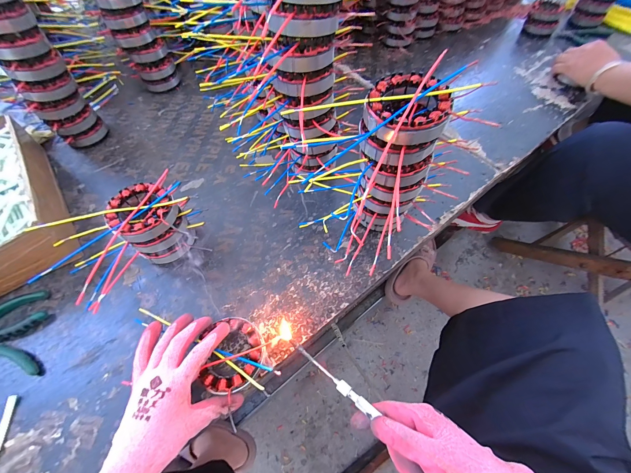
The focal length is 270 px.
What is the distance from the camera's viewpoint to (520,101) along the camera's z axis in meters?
0.620

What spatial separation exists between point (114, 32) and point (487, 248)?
1260 millimetres

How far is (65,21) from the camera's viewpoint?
0.586m

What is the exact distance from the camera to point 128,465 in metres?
0.236

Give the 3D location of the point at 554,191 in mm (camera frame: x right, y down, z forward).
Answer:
(521, -98, 586)

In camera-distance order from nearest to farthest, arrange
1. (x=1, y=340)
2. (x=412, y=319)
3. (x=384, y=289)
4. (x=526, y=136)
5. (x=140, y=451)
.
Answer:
(x=140, y=451) < (x=1, y=340) < (x=526, y=136) < (x=384, y=289) < (x=412, y=319)

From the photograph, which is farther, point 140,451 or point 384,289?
point 384,289

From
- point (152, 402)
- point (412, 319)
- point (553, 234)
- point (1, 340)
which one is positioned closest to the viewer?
point (152, 402)

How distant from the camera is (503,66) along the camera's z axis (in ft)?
2.362

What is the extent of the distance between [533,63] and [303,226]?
776mm

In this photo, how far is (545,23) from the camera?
769mm

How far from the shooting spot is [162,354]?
0.991 ft

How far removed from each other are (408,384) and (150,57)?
1101 millimetres

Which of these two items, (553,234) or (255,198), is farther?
(553,234)

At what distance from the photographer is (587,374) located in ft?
1.186

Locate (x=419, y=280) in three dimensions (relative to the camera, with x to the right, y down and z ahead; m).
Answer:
(0.274, 0.116, 0.709)

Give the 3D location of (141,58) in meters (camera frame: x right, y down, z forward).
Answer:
(-0.391, -0.402, 0.606)

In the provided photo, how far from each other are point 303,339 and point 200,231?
0.250m

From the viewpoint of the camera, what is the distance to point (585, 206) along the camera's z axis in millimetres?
555

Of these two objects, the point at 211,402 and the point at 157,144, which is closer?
the point at 211,402

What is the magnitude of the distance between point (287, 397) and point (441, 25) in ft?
3.883

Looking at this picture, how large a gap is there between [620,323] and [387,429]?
1.111m

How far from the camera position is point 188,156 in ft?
1.833
